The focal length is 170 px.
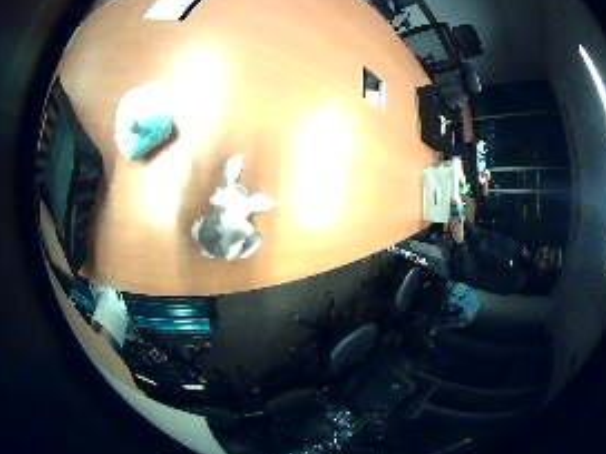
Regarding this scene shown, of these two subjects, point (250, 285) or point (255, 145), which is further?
point (250, 285)

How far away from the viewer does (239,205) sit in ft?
1.000

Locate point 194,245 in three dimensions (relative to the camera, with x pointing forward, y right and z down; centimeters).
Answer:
(33.7, -23.1, 5.1)

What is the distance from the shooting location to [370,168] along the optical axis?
0.555 meters

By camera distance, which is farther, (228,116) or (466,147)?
(466,147)

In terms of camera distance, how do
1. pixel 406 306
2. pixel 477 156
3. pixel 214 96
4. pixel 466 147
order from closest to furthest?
pixel 214 96 → pixel 477 156 → pixel 466 147 → pixel 406 306

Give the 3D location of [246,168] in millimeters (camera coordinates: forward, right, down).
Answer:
(349, -130, -124)

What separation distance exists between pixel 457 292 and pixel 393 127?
1809mm

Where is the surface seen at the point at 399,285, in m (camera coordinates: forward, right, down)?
(1.460, 0.906, 0.629)

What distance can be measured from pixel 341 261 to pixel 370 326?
1.045 metres

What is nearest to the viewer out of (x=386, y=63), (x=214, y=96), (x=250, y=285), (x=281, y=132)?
(x=214, y=96)

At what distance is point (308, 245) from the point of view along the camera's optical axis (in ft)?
1.585

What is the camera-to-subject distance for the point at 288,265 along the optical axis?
1.519ft

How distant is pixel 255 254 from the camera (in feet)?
1.340

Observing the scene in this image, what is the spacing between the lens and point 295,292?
1.453m

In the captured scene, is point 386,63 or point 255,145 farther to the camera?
point 386,63

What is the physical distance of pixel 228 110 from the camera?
29.1 cm

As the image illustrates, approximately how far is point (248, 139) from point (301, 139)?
0.141 m

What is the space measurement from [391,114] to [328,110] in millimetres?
393

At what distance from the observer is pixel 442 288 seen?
1.552 metres

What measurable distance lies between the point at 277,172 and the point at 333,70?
0.395m

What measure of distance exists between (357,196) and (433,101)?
85.7 cm

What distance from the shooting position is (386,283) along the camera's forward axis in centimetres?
229.2
